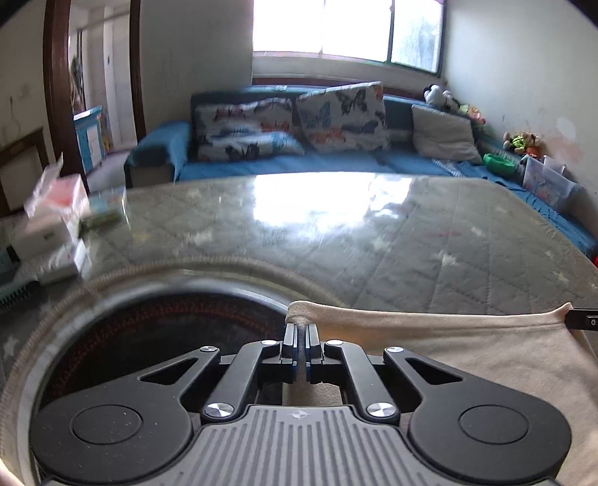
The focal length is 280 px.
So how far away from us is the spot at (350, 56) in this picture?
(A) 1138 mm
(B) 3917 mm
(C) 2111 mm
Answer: (C)
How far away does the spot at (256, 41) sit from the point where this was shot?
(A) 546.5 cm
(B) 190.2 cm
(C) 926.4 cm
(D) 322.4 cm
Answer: (B)
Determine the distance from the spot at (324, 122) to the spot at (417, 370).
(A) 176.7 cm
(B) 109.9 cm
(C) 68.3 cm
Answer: (A)
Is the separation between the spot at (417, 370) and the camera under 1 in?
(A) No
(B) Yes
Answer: (A)
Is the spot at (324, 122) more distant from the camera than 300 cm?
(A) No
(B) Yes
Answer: (A)
